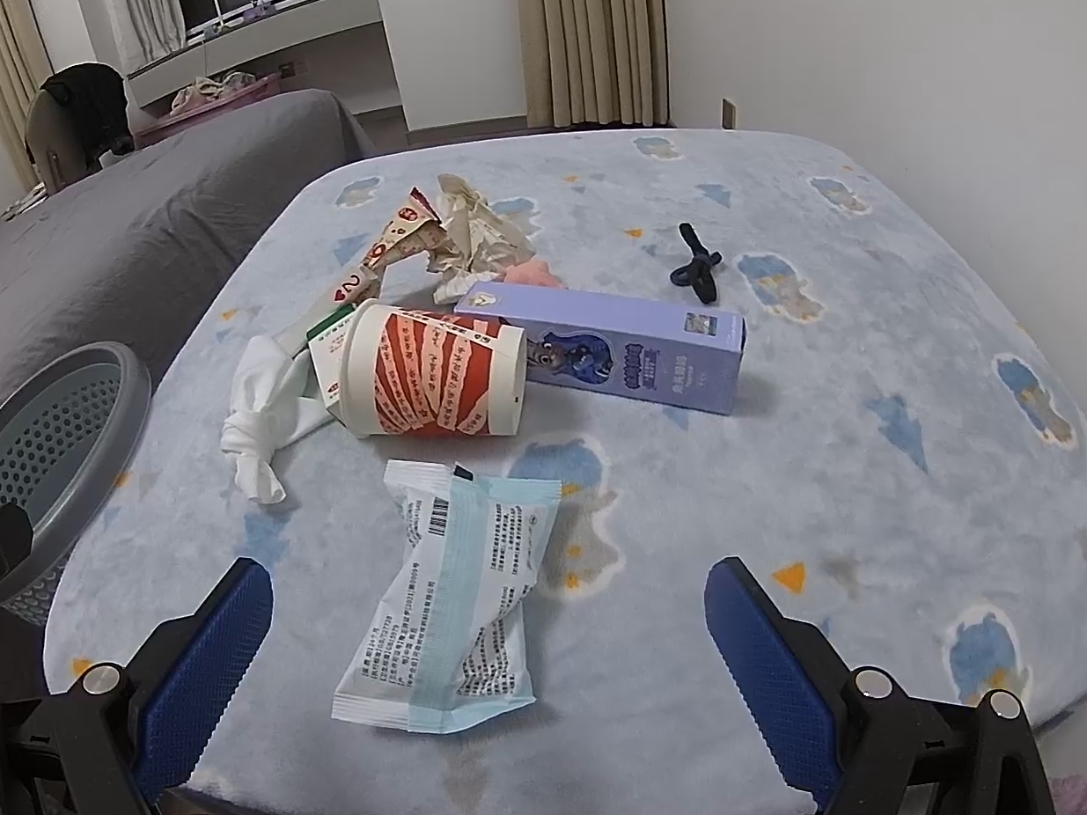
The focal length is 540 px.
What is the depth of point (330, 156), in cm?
113.4
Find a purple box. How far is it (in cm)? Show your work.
Position in the image: (619, 356)
Edge pixels: (588, 390), (606, 294)
Apparent size = √((606 - 588)² + (390 - 294)²) = 98 px
Physical size ≈ 5.2 cm
Depth = focal length · physical size / apparent size = 540 · 5.2 / 98 = 28.7 cm
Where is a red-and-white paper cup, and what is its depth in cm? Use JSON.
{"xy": [438, 383], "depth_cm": 24.4}
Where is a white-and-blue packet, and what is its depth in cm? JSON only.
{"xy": [456, 603], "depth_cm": 18.7}
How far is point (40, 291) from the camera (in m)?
0.558
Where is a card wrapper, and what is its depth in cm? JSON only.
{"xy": [390, 251], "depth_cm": 33.4}
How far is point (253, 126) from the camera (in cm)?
93.9
